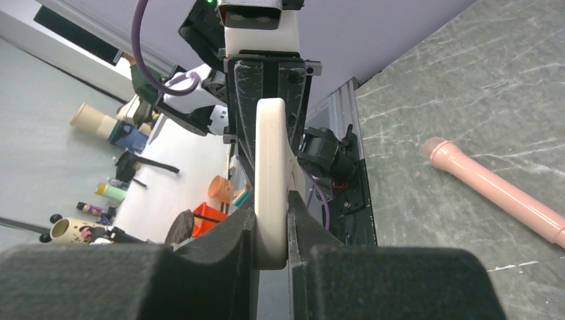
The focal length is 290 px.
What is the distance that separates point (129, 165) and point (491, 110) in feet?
8.793

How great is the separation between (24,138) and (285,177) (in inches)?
123.89

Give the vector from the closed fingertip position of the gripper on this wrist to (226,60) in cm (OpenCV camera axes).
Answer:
(-4.1, -9.4, 7.1)

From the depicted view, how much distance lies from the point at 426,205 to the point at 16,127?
3143mm

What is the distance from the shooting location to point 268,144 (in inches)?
4.53

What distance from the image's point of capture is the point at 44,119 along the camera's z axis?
2.536 metres

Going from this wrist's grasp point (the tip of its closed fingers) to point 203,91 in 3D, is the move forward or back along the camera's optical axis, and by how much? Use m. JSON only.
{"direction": "forward", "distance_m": 0.273}

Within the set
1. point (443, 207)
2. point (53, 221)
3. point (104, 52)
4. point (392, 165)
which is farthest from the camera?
point (53, 221)

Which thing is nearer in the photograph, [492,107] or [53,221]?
[492,107]

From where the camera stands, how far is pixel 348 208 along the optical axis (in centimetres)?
60.5

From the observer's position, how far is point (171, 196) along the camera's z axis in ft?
8.580

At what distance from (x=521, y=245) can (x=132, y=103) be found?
3.246 meters

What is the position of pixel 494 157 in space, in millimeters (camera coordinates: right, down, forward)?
(311, -2, 432)

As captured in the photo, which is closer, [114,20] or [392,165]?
[392,165]

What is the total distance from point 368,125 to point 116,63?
75.2cm

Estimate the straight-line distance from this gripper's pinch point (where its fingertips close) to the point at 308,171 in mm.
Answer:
458

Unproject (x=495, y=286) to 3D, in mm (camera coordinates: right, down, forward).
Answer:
(264, 162, 363)

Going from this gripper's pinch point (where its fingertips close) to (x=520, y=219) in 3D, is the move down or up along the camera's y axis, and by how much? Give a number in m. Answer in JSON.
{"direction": "down", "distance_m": 0.057}

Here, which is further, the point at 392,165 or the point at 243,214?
the point at 392,165

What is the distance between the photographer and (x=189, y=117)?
565 millimetres

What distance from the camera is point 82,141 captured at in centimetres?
265.5

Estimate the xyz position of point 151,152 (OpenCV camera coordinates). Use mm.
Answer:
(-1273, -59, 2692)

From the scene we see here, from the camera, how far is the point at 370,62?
0.758 metres

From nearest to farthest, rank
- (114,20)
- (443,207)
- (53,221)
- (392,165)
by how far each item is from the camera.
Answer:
(443,207) < (392,165) < (114,20) < (53,221)

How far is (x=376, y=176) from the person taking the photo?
0.593m

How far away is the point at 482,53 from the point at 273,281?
0.645 meters

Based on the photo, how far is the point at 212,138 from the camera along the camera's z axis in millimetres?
3201
